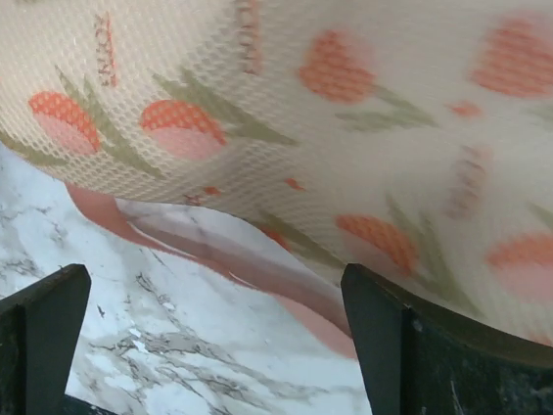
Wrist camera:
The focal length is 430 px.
### Which sits in front relative to the camera, pixel (183, 299) or pixel (104, 4)?
a) pixel (104, 4) b) pixel (183, 299)
a

### Depth estimate for pixel (322, 18), please.
a) 110 mm b) 71 mm
a

### how far away is pixel (107, 267) from the camera in this shot
a) 384 mm b) 238 mm c) 147 mm
b

### Looking at this photo, what's the depth of pixel (32, 188)?
a) 232 mm b) 119 mm
a

